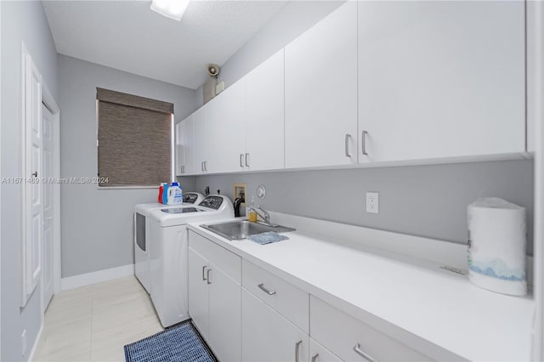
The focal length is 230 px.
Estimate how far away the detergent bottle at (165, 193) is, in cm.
280.5
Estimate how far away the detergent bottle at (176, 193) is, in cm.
282.0
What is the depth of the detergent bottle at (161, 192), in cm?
294.1
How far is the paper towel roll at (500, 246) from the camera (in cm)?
76.5
